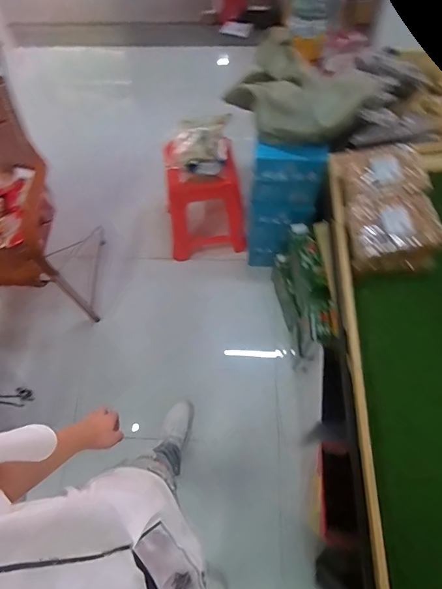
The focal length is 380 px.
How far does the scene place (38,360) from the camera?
1600mm

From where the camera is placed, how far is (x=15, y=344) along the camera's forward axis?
5.225ft

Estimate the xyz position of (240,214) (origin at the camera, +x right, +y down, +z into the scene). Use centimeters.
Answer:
(8.2, -34.1, 160.4)

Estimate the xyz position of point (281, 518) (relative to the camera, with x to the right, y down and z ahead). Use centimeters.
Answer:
(21.4, 78.6, 131.9)

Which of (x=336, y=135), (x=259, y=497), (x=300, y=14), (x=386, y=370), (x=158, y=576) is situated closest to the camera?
(x=158, y=576)

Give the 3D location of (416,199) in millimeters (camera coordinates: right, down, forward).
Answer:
(501, -244, 961)

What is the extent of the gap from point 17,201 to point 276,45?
0.995m

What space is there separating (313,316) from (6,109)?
1.136 metres

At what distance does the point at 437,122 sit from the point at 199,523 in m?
1.605

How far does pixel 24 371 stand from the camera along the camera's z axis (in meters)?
1.577

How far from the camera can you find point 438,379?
3.123ft

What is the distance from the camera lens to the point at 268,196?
4.380ft

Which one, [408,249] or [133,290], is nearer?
[408,249]

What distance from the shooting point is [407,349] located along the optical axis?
3.337 ft

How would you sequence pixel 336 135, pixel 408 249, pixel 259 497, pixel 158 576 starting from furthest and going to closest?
pixel 259 497, pixel 336 135, pixel 408 249, pixel 158 576

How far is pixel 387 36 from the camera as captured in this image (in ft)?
6.624

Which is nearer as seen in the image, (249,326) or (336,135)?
(336,135)

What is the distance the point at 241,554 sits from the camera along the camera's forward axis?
1317 mm

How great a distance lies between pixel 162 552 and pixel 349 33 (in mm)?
2548

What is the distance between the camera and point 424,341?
1.010 meters

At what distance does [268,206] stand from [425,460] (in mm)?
918

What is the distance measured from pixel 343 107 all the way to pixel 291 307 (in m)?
0.739

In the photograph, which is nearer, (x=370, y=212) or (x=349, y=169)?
(x=370, y=212)
